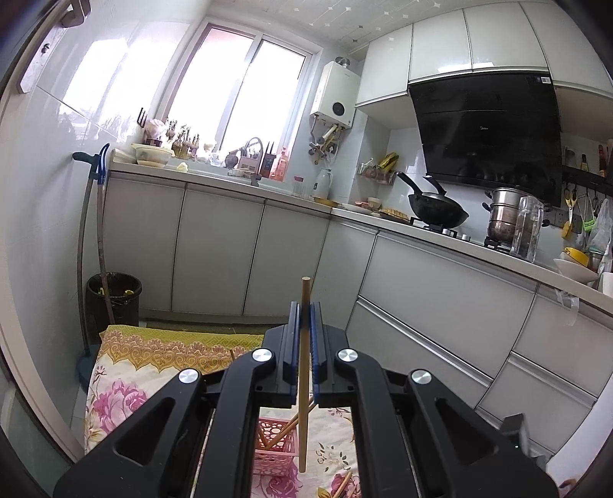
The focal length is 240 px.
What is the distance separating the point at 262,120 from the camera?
5.381ft

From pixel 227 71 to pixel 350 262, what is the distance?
5.625ft

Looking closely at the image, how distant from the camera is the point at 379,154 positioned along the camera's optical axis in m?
1.685

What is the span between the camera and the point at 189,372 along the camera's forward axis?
0.068m

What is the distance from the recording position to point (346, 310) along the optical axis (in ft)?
3.744

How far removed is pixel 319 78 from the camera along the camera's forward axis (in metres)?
1.586

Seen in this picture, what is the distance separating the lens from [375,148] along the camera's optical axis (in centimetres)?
165.7

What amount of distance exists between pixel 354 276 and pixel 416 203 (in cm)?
46.9

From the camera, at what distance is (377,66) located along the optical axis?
1.271 meters

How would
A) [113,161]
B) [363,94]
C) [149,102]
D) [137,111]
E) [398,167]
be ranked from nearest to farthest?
1. [113,161]
2. [137,111]
3. [149,102]
4. [363,94]
5. [398,167]

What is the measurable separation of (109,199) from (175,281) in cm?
51.5

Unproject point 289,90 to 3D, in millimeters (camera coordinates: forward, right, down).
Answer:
(1655, -149, -1340)

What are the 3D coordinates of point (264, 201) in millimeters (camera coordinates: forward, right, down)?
(1142, -207, -245)

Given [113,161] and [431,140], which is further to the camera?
[431,140]

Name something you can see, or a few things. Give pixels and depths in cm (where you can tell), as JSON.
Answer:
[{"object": "black bin", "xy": [113, 295]}, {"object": "pink lattice holder", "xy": [277, 446], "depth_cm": 29.8}, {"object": "steel pot", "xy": [506, 218], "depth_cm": 66.9}, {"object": "wok", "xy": [437, 208], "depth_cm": 96.4}, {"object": "plain wooden chopstick", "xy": [304, 367]}]

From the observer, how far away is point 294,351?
0.288 ft

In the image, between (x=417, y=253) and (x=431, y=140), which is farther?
(x=431, y=140)
